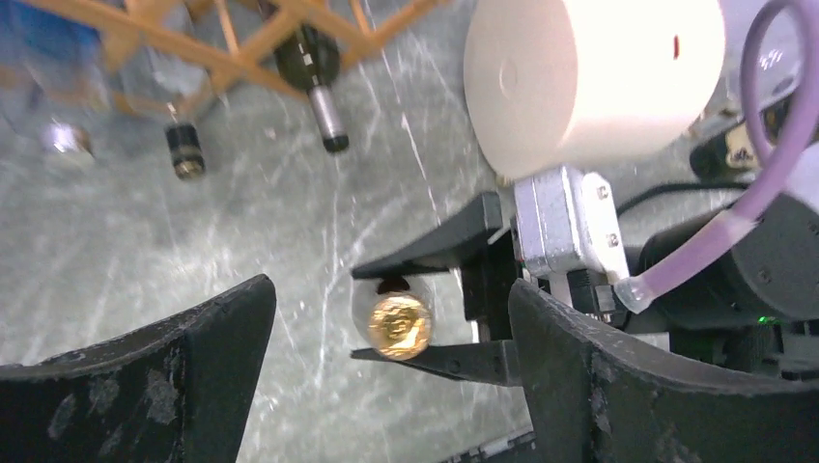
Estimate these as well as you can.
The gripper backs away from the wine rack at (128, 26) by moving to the right.
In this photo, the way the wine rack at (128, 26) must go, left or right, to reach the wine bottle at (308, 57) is right.
